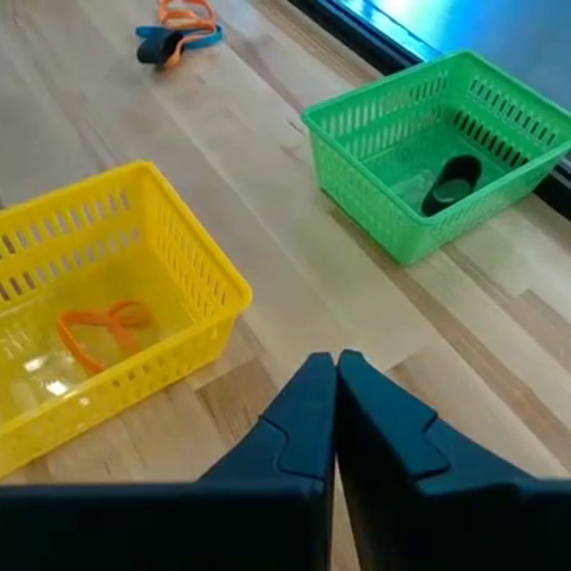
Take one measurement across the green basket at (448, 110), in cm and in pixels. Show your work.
Real span ≈ 15.2 cm
Edge pixels: (334, 201), (527, 87)
Span in the image = √((527 - 334)² + (201 - 87)²) = 224 px
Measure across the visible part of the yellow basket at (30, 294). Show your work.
Real span ≈ 11.3 cm
Edge pixels: (0, 213), (81, 431)
Span in the image = √((81 - 0)² + (431 - 213)²) = 233 px
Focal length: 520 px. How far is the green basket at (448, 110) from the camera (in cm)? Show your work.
Depth = focal length × real span / span in the image = 520 × 15.2 / 224 = 35.3 cm
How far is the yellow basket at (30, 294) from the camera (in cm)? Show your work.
Depth = focal length × real span / span in the image = 520 × 11.3 / 233 = 25.2 cm
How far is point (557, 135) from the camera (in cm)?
33.3
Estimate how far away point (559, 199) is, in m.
0.35
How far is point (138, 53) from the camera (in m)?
0.41
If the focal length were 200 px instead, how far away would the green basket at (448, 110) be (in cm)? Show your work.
Depth = focal length × real span / span in the image = 200 × 15.2 / 224 = 13.6 cm
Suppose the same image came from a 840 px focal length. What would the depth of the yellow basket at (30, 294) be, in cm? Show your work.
Depth = focal length × real span / span in the image = 840 × 11.3 / 233 = 40.7 cm
